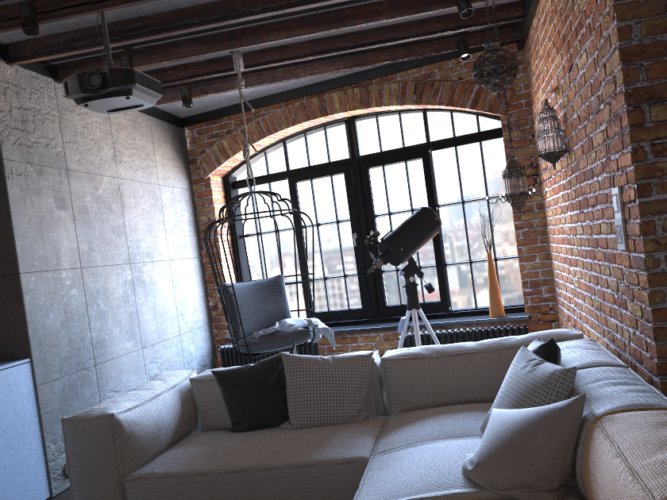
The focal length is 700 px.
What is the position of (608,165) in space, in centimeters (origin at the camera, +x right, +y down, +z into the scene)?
(116, -36, 298)

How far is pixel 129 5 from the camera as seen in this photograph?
3.65m

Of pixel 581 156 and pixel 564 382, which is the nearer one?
pixel 564 382

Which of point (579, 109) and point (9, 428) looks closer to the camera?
point (579, 109)

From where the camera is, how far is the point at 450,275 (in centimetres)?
4384

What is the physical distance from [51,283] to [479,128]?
3579mm

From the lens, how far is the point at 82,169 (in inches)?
197

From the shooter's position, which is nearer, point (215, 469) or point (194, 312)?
point (215, 469)

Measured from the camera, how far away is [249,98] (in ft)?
21.6

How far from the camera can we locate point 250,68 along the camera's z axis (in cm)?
511

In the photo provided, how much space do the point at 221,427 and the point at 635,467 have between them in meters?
2.50

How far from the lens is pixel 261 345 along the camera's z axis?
4.85 m

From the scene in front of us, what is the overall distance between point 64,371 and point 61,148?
1.49m

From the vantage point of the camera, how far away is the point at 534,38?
4767mm

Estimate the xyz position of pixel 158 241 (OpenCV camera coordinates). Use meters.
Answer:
(-1.50, -0.07, 6.07)

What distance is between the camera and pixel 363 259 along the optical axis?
6524mm

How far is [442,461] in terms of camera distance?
2503 millimetres

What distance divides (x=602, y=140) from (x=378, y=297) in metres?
3.61

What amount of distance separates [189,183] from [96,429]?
164 inches

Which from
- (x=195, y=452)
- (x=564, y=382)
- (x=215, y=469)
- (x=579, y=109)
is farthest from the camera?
(x=579, y=109)

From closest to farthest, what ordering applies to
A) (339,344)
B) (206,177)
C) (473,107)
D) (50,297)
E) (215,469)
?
1. (215,469)
2. (50,297)
3. (473,107)
4. (339,344)
5. (206,177)

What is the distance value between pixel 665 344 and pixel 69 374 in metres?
3.51

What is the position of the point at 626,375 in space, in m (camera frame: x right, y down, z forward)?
(1.06, 0.46, 2.52)
